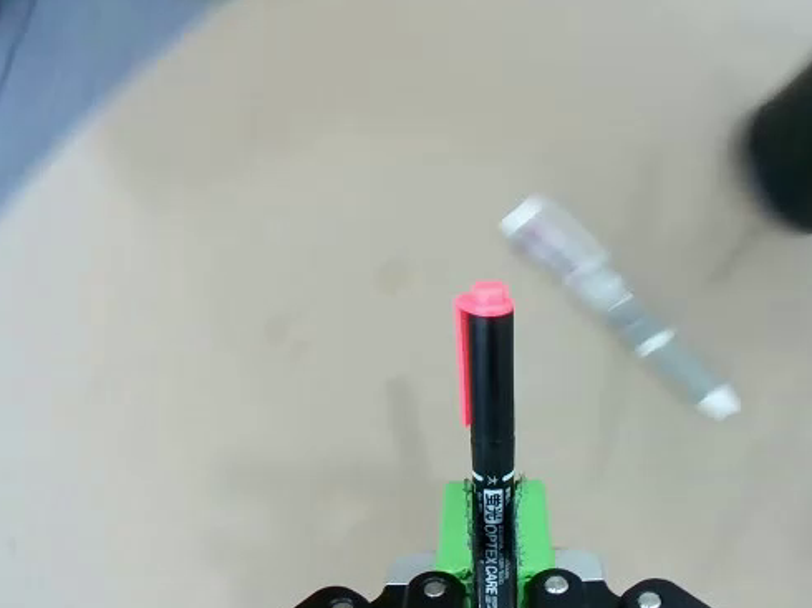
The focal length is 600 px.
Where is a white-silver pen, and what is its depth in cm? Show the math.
Pixel: (539, 227)
Opposite edges: (518, 207), (739, 405)
Span in pixels = sqrt((739 - 518)^2 + (405 - 207)^2) = 297 px
Actual span: about 14.2 cm
Distance from the camera = focal length * actual span / span in pixels = 600 * 14.2 / 297 = 28.7 cm
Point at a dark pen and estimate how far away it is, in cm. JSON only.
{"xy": [493, 607], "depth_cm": 13.5}
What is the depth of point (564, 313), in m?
0.271
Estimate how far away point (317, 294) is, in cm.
26.5
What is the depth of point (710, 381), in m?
0.267
